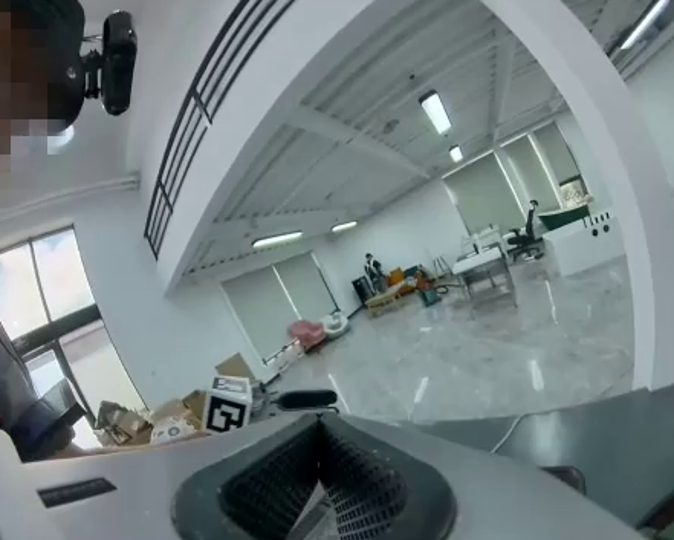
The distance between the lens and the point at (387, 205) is 21.8 ft.
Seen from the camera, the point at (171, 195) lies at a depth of 8.9 ft.
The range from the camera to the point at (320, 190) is 12.3 ft.
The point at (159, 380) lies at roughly 9.8 ft from the camera.
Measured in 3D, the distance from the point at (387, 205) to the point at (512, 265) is 11.9 ft.
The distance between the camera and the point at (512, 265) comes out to 15.1 ft.
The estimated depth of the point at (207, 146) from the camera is 5.8 ft.
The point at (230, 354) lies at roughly 13.6 ft from the camera.
